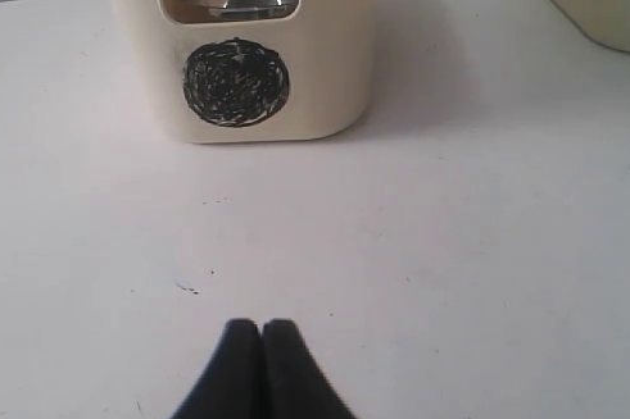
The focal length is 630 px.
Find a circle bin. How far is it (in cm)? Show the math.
Position in the image: (246, 26)
Opposite edges: (123, 30), (374, 30)
Apparent size = 374 - 123 = 251 px
Actual size ~ 15.4 cm
Depth = focal length * actual size / apparent size = 630 * 15.4 / 251 = 38.7 cm
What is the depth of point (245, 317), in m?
0.312
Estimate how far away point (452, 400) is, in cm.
26.5
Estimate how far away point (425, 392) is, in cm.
26.9
